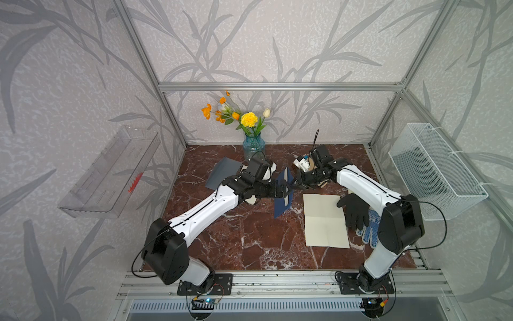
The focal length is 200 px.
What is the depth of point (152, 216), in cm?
94.3
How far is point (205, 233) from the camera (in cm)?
88.3
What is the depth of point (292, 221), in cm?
91.8
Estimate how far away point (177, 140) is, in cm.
119.7
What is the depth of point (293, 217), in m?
0.930
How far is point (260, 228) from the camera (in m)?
0.899
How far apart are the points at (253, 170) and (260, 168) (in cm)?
2.6
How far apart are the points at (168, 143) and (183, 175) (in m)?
0.202
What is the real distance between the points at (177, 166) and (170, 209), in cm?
31.8
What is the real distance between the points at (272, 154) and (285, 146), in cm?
10.8
